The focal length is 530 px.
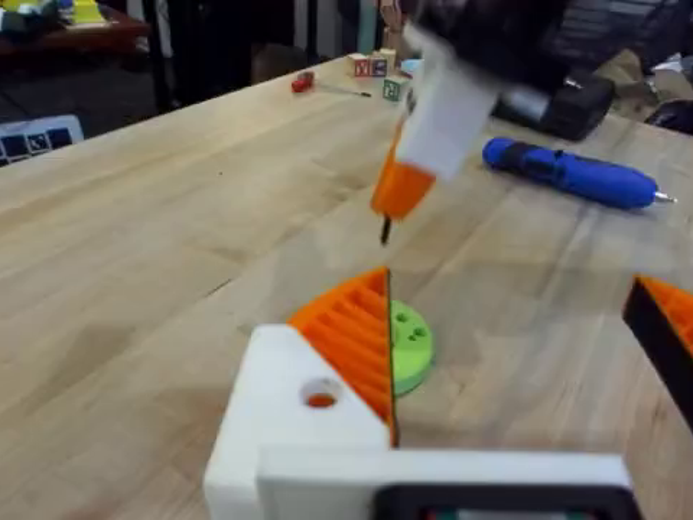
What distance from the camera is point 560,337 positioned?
16.40 inches

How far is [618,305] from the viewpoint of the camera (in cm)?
45.5

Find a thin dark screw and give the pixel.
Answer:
(387, 228)

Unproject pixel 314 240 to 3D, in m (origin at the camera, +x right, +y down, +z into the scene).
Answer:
(-0.030, -0.018, 0.505)

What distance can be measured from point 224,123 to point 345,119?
0.17 m

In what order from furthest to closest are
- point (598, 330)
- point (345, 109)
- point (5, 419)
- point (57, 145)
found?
point (57, 145), point (345, 109), point (598, 330), point (5, 419)

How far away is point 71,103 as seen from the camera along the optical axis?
2969 mm

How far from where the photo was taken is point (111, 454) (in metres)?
0.32

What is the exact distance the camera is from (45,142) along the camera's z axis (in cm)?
144.1

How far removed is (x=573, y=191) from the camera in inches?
24.04

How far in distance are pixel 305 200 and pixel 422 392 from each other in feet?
0.90

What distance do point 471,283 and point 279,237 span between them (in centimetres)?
18.5

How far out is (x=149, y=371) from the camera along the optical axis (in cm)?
36.5

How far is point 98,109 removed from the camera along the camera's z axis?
9.591 feet

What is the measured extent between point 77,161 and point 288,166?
0.744 ft

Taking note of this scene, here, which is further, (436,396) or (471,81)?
(436,396)

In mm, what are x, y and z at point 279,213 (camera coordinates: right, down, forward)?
(-67, -48, 542)

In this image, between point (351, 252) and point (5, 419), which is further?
point (351, 252)

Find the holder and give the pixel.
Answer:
[290,421]
